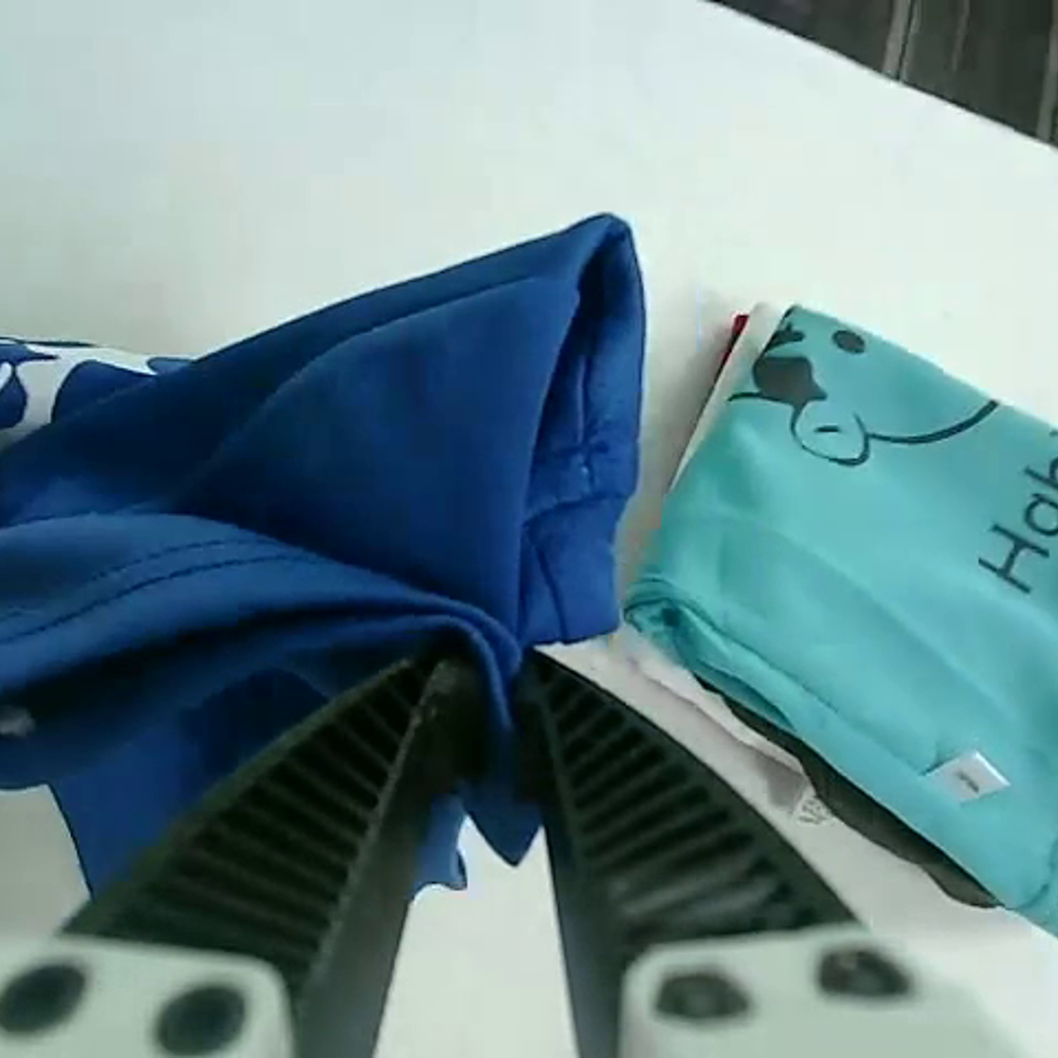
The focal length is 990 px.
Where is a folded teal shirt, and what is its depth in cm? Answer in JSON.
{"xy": [918, 598], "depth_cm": 28.5}
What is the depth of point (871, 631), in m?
0.273
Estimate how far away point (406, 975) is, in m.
0.306
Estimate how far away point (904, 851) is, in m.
0.301
